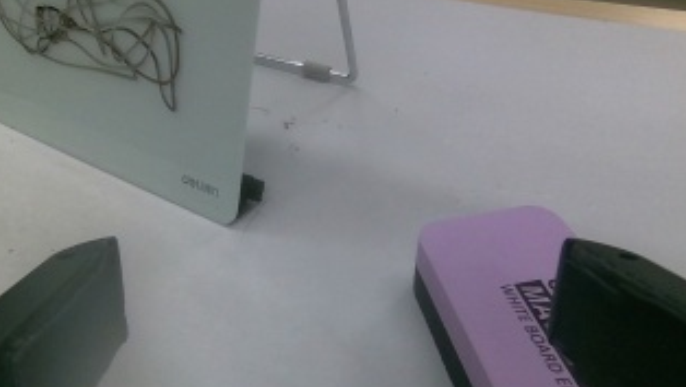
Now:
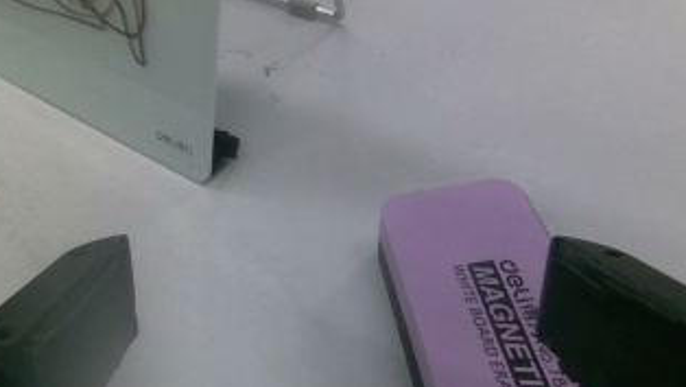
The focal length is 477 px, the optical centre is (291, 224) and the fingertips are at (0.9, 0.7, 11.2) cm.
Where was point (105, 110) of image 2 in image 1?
[130, 159]
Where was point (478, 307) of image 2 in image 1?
[533, 325]
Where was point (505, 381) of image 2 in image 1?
out of view
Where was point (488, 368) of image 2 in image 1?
[554, 384]
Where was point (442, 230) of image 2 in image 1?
[483, 252]
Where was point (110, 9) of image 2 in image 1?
[144, 60]
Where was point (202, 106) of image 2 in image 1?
[231, 147]
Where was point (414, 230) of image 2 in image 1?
[454, 251]
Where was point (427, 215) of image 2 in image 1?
[466, 238]
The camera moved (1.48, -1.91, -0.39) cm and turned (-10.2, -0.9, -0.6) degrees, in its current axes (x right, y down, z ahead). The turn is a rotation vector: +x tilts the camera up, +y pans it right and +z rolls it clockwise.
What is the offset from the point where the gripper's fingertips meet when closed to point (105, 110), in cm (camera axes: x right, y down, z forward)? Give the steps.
Match in image 1: (130, 159)
Lens distortion: small
Without the rotation = (130, 159) rotated by (10.2, 0.9, 0.6) degrees = (133, 68)
Disparity in y = 68 - 110 = -42 px
Pixels from centre = 68 - 224 = -156 px
Depth = (focal length · move down - pixels from centre · move ahead) / disparity = (477 · (-1.91) - (-156) · (-0.39)) / (-42) = (-911.07 - 60.84) / (-42) = -971.91 / (-42) = 23.1 cm
Right of the camera = (x - centre x) · depth / focal length = (105 - 291) · 23.1 / 477 = -9.0 cm
Down from the camera = (y - centre y) · depth / focal length = (110 - 224) · 23.1 / 477 = -5.5 cm
From the fingertips = (right, down, depth) - fingertips = (-9.0, -5.5, 23.1) - (0.9, 0.7, 11.2) = (-9.9, -6.2, 11.9) cm
Would the fingertips close on that exact spot? no
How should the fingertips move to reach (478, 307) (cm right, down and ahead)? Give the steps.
Match in image 1: (533, 325)
Lens distortion: small
Without the rotation = (533, 325) rotated by (10.2, 0.9, 0.6) degrees = (536, 242)
Disparity in y = 242 - 307 = -65 px
Pixels from centre = 242 - 224 = 18 px
Depth = (focal length · move down - pixels from centre · move ahead) / disparity = (477 · (-1.91) - 18 · (-0.39)) / (-65) = (-911.07 - (-7.02)) / (-65) = -904.05 / (-65) = 13.9 cm
Right of the camera = (x - centre x) · depth / focal length = (478 - 291) · 13.9 / 477 = 5.4 cm
Down from the camera = (y - centre y) · depth / focal length = (307 - 224) · 13.9 / 477 = 2.4 cm
From the fingertips = (right, down, depth) - fingertips = (5.4, 2.4, 13.9) - (0.9, 0.7, 11.2) = (4.5, 1.7, 2.7) cm
Would the fingertips close on that exact spot? no
